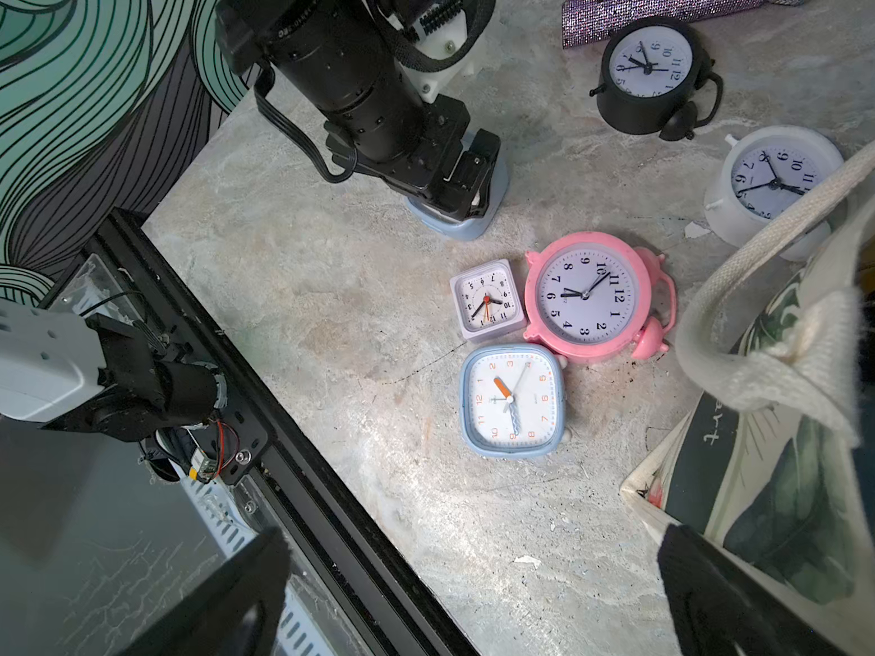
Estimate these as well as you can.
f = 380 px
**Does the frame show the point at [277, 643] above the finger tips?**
no

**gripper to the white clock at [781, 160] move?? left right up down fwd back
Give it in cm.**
right: 25.7 cm, up: 6.7 cm and forward: 27.9 cm

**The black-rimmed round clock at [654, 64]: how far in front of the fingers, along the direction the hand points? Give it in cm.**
35.8 cm

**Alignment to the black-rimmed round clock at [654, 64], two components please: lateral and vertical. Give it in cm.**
right: 17.0 cm and up: 13.9 cm

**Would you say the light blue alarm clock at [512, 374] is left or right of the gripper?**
right

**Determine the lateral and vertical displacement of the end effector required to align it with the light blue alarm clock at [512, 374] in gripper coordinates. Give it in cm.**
right: 3.8 cm and down: 9.7 cm

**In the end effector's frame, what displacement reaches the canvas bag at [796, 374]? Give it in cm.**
right: 8.7 cm, up: 3.3 cm and forward: 2.3 cm

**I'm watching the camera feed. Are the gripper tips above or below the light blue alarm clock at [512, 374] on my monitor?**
below

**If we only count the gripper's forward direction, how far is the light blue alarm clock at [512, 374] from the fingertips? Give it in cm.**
22.9 cm

